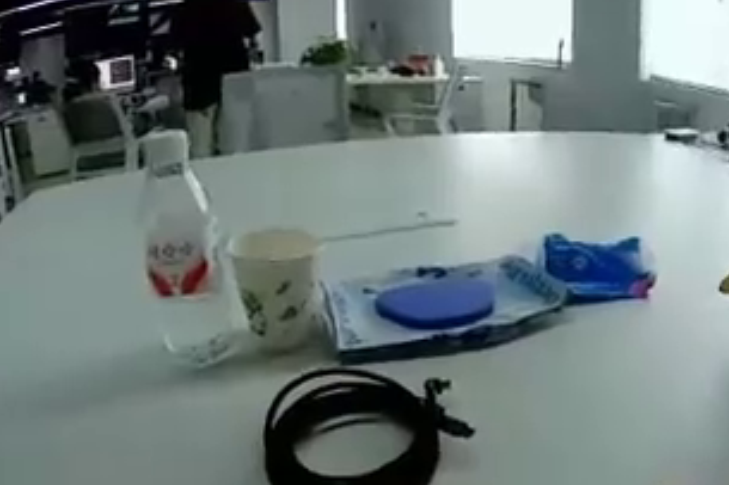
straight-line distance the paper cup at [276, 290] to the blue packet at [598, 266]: 13 inches
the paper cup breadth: 2 inches
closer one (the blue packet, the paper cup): the paper cup
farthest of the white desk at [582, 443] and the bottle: the bottle
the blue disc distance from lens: 17 inches
